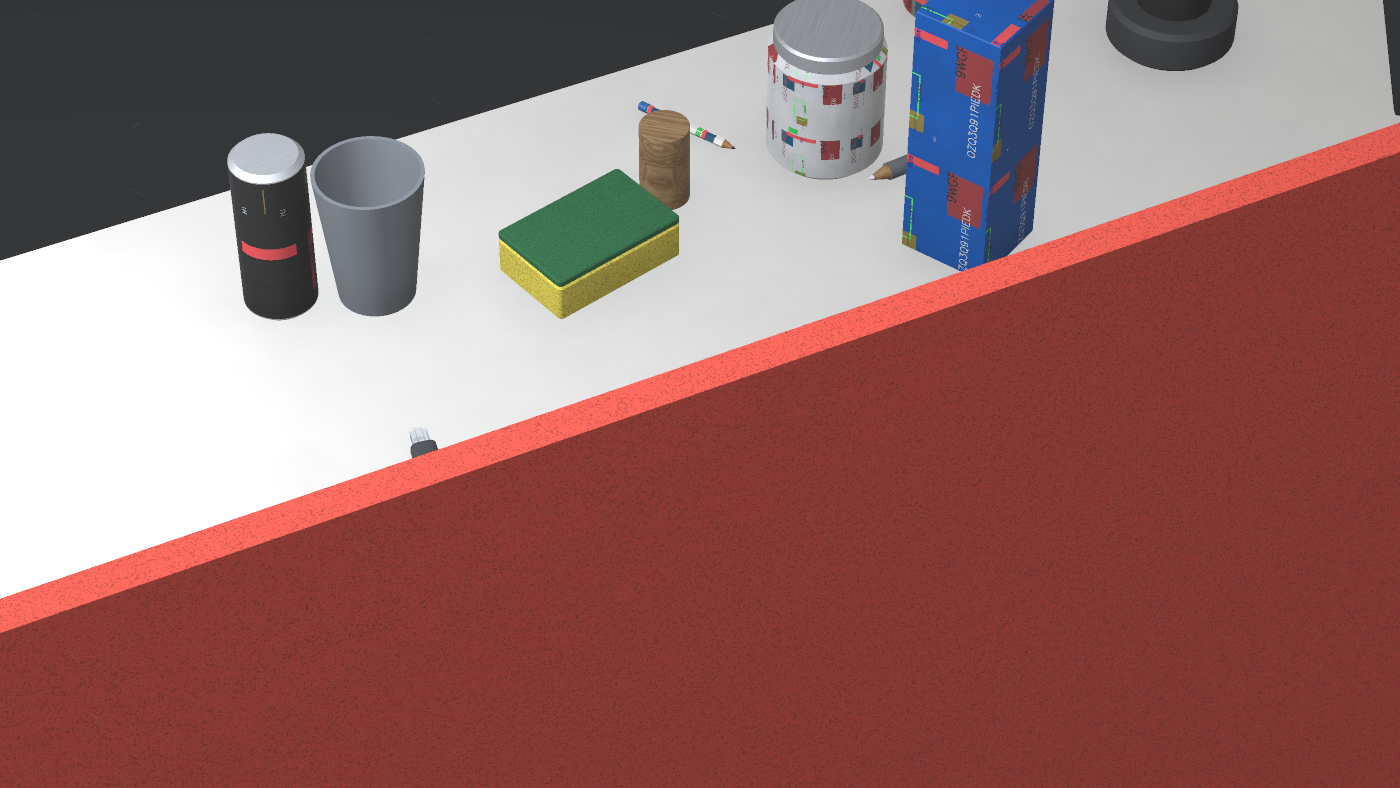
What's the range from the camera to the cup at (371,220)? Answer in a sentence.
The cup at (371,220) is at a depth of 232 centimeters.

Need depth of the box at (975,127) from the camera. Answer in a sentence.
The z-distance from the camera to the box at (975,127) is 234 centimeters.

140 centimeters — is the can at (273,226) closer than that to the camera?
No.

Compare the depth of the spot at (1329,646) and the spot at (749,63); which is closer to the camera? Answer in a sentence.
Looking at the spot at (1329,646) and the spot at (749,63), what sits nearer the lens is the spot at (1329,646).

So how far away from us is the cylinder at (665,157) in this picture? Answer in a sentence.
Seen from the camera, the cylinder at (665,157) lies at a depth of 244 centimeters.

whats closer to the camera the spot at (1117,28) or the spot at (1302,496)
Answer in a sentence.
Of the spot at (1117,28) and the spot at (1302,496), the lower depth value goes to the spot at (1302,496).

What's the range from the camera to the spot at (322,136)? Answer in a sentence.
The spot at (322,136) appears at a camera distance of 380 centimeters.

